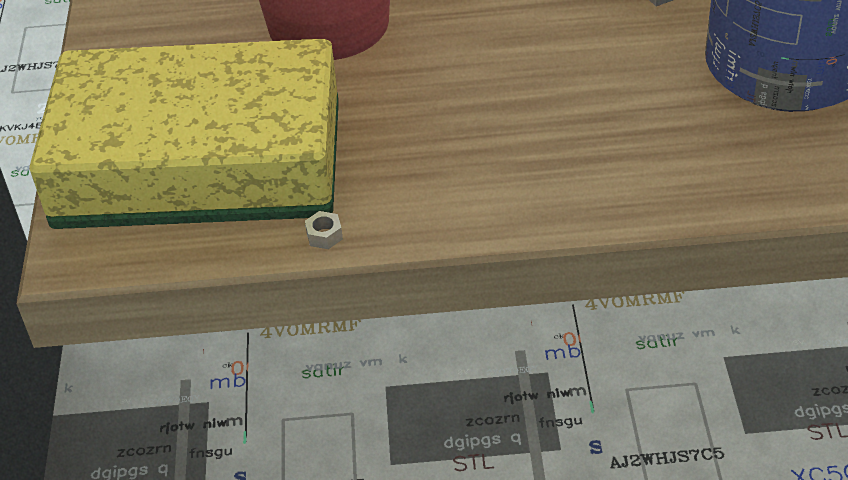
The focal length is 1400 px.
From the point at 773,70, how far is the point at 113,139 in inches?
10.19

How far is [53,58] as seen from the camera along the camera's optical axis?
2009 millimetres

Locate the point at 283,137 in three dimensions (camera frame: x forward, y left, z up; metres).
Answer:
(0.528, 0.053, 0.039)

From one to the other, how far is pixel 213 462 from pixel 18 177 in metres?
0.55

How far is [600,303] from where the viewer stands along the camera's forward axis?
1633 mm

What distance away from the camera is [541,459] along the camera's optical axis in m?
1.49

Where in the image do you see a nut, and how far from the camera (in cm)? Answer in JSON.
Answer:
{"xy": [320, 224], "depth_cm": 53.8}

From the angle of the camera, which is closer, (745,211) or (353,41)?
(745,211)

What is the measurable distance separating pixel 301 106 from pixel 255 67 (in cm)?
3.2

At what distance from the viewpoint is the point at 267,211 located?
541 millimetres

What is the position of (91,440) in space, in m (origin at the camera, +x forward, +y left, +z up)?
(1.533, 0.364, -0.220)

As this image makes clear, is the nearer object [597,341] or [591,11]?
[591,11]

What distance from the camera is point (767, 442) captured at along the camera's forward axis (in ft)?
4.88

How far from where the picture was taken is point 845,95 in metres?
0.56

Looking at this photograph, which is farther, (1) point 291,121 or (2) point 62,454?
(2) point 62,454

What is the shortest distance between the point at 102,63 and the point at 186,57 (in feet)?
0.11

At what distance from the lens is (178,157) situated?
20.61 inches

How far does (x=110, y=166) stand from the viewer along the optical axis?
0.52 meters
